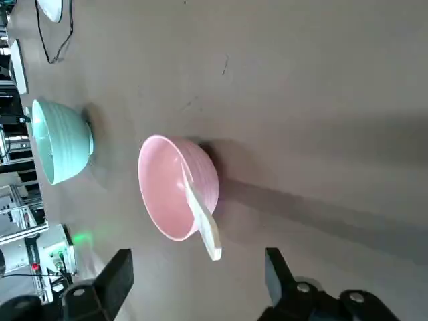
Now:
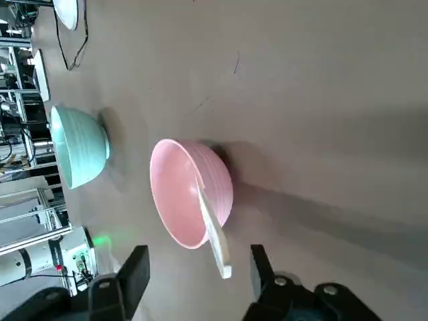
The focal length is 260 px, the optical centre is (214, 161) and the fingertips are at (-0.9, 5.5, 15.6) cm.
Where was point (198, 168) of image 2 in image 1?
[188, 164]
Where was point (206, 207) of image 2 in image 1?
[196, 199]
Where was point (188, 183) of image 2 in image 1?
[176, 178]
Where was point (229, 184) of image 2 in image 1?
[215, 179]
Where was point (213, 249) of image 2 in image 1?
[203, 237]
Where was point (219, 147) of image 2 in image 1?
[206, 144]
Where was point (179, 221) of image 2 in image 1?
[166, 214]
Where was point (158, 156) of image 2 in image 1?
[147, 152]
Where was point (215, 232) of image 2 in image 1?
[206, 220]
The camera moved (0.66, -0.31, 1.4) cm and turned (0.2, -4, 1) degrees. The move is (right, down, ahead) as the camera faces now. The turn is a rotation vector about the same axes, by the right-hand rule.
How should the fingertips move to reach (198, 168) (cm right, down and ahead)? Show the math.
Same point in image 1: (188, 164)
Lens distortion: small
With the camera's turn undone = (188, 164) rotated by (-0.2, 4, -1) degrees = (206, 165)
Parallax in x = 206 - 198 = 8 px, too small to triangulate
Depth ≈ 23.3 cm
Right of the camera = (x - centre x) · depth / focal length = (198 - 214) · 23.3 / 260 = -1.4 cm
Down from the camera = (y - centre y) · depth / focal length = (168 - 161) · 23.3 / 260 = 0.6 cm
From the fingertips = (right, down, depth) - fingertips = (-1.4, 0.6, 23.3) - (-0.9, 5.5, 15.6) = (-0.5, -4.9, 7.7) cm
Between the fingers? no
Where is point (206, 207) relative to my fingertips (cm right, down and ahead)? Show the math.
Same point in image 1: (196, 199)
Lens distortion: small
With the camera's turn undone = (196, 199) rotated by (-0.2, 4, -1) degrees = (215, 200)
Parallax in x = 215 - 206 = 9 px, too small to triangulate
Depth ≈ 18.9 cm
Right of the camera = (x - centre x) · depth / focal length = (206 - 214) · 18.9 / 260 = -0.6 cm
Down from the camera = (y - centre y) · depth / focal length = (207 - 161) · 18.9 / 260 = 3.3 cm
From the fingertips = (right, down, depth) - fingertips = (-0.6, 3.3, 18.9) - (-0.9, 5.5, 15.6) = (0.3, -2.2, 3.3) cm
Between the fingers? no
